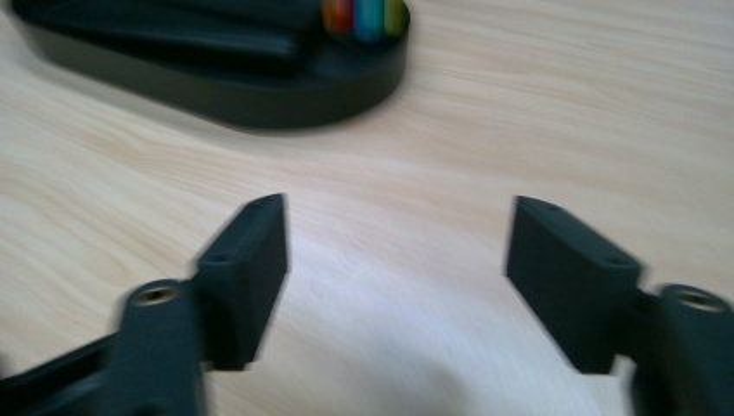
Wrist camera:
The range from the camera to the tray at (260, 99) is 19 cm.
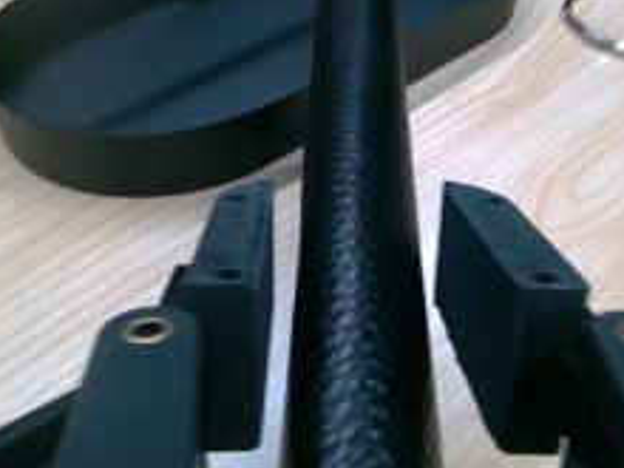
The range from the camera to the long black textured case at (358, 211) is 10 cm.
